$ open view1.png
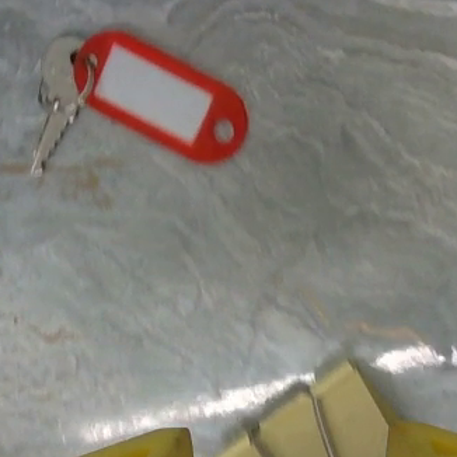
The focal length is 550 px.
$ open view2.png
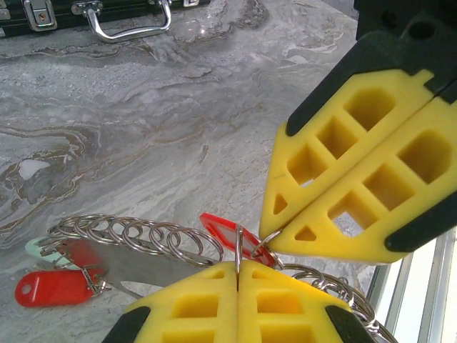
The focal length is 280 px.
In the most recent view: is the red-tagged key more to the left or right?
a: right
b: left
b
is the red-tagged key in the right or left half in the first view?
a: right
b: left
b
